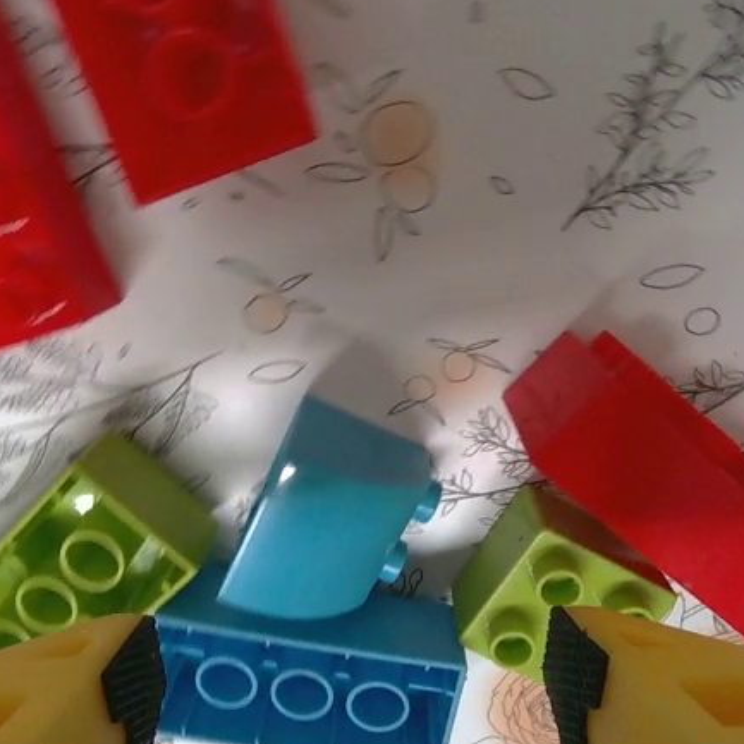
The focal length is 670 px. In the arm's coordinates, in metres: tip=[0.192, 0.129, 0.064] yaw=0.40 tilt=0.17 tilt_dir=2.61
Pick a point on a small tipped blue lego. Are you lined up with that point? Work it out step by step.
Small tipped blue lego: at (332, 504)
Spot straight below the gripper: (367, 529)
Error right in the image: about -0.006 m
Error up in the image: about 0.007 m
Image right, in the arm's axes = (cos(yaw), sin(yaw)) = (cos(0.40), sin(0.40)) = (0.921, 0.389)
Image up, in the arm's axes = (-sin(yaw), cos(yaw)) = (-0.389, 0.921)
Move = error right * image right + error up * image up = -0.006 * (0.921, 0.389) + 0.007 * (-0.389, 0.921) = (-0.008, 0.004) m
New position = tip + move = (0.192, 0.129) + (-0.008, 0.004) = (0.184, 0.133) m
Length of the move = sqrt((-0.008)^2 + 0.004^2) = 0.009 m
Lined up (within 0.02 m)? 0.009 < 0.02, so yes
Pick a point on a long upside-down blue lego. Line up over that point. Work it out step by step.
Long upside-down blue lego: at (306, 696)
Spot straight below the gripper: (367, 529)
Error right in the image: about -0.013 m
Error up in the image: about -0.043 m
Image right, in the arm's axes = (cos(yaw), sin(yaw)) = (cos(0.40), sin(0.40)) = (0.921, 0.389)
Image up, in the arm's axes = (-sin(yaw), cos(yaw)) = (-0.389, 0.921)
Move = error right * image right + error up * image up = -0.013 * (0.921, 0.389) + (-0.043) * (-0.389, 0.921) = (0.005, -0.045) m
New position = tip + move = (0.192, 0.129) + (0.005, -0.045) = (0.197, 0.084) m
Length of the move = sqrt(0.005^2 + (-0.045)^2) = 0.045 m
Lined up before moving (within 0.02 m)? 0.045 >= 0.02, so no
